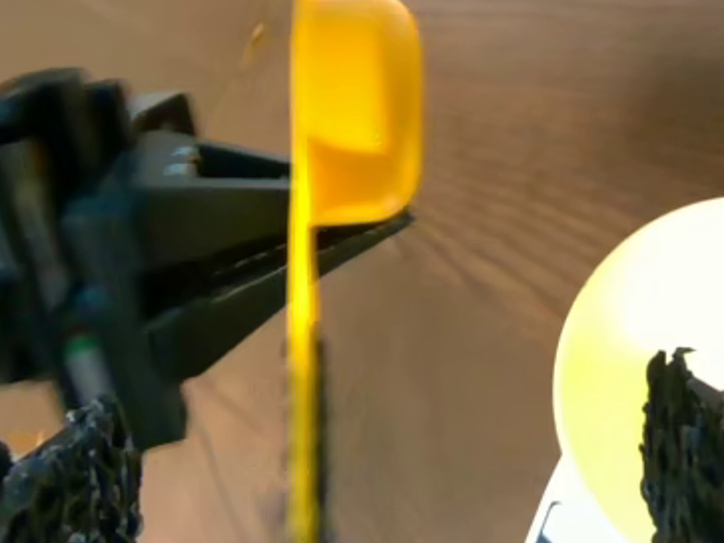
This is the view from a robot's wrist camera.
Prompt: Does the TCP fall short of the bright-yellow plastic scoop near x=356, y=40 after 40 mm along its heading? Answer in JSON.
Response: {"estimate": true}

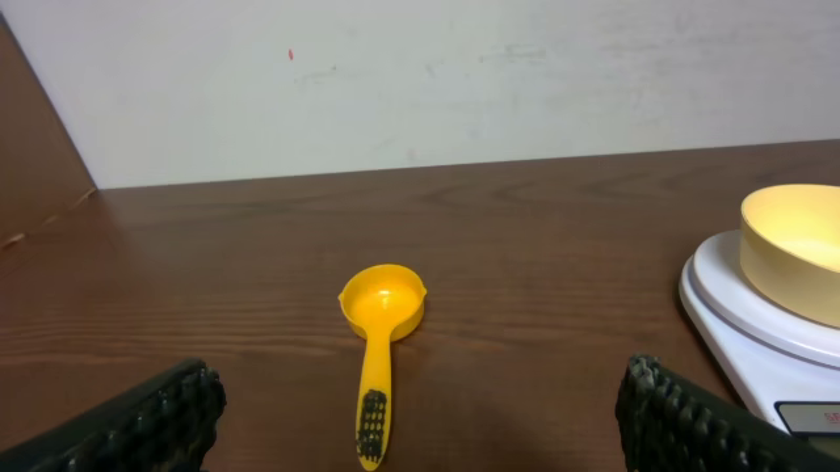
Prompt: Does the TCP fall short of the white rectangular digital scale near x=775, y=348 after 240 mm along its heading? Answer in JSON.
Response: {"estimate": false}

